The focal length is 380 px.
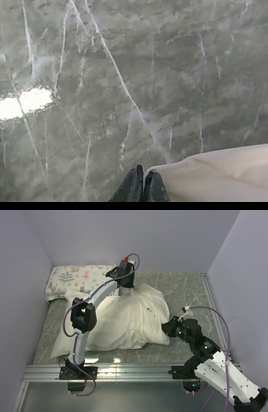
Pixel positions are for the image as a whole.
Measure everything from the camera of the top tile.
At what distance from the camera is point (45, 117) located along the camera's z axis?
27.4cm

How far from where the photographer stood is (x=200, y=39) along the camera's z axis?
284 millimetres

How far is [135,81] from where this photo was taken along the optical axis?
0.280 m

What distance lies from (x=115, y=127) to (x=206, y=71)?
80 millimetres

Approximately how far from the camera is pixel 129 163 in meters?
0.282

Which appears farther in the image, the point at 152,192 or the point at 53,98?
the point at 53,98

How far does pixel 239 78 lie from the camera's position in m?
0.289

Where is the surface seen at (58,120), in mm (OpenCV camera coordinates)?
(-53, 15, 275)

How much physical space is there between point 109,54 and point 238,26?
0.322 feet

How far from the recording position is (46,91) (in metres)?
0.273

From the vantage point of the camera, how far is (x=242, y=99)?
29.0 centimetres

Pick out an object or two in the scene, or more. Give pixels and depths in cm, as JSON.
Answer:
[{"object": "grey marbled tabletop", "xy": [241, 13], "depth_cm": 28.7}]

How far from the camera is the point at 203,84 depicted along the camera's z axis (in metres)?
0.286

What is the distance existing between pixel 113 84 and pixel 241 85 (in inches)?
3.80

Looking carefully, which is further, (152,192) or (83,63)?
(83,63)

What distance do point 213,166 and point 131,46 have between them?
0.356 feet

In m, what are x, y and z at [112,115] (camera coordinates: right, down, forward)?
(-0.015, 0.011, 0.279)
